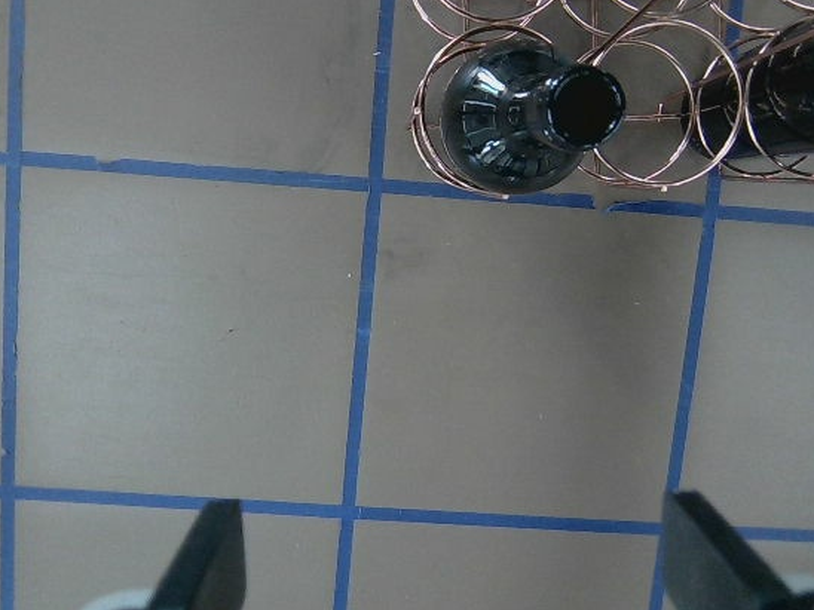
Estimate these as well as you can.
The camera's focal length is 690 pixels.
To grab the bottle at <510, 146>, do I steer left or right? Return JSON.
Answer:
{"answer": "right"}
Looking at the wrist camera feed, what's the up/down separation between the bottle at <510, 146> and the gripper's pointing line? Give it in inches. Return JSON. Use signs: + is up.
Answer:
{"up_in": 3.7}
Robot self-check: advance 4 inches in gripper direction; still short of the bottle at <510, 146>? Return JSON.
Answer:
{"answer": true}
